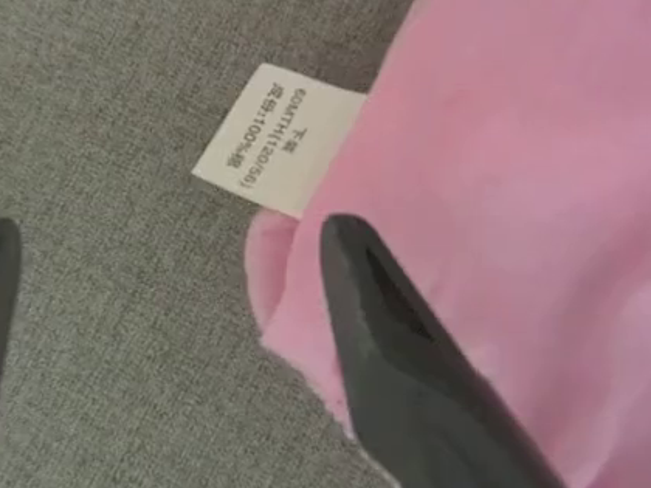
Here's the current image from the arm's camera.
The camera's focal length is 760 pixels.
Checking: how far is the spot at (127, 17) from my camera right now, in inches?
7.1 in
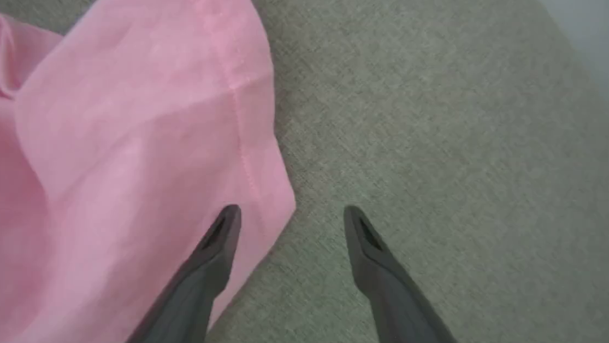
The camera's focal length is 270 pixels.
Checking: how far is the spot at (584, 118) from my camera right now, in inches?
7.3 in
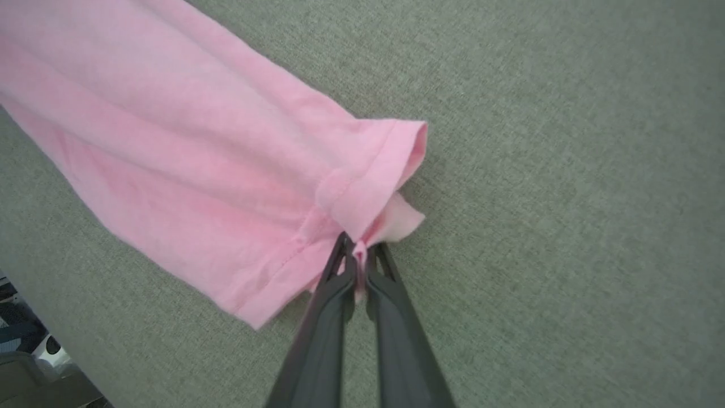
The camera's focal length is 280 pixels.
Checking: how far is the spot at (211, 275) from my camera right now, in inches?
4.8 in
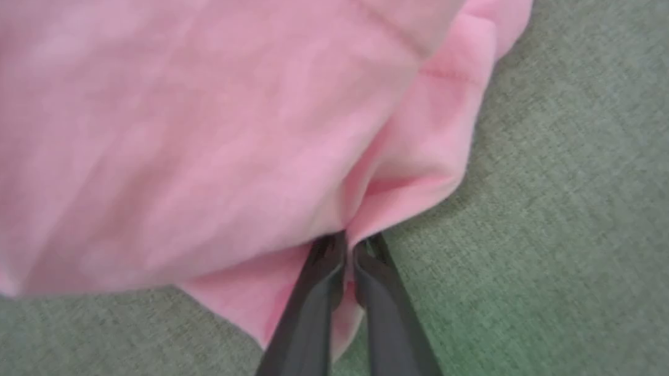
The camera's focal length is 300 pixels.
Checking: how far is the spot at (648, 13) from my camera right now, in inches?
4.3 in
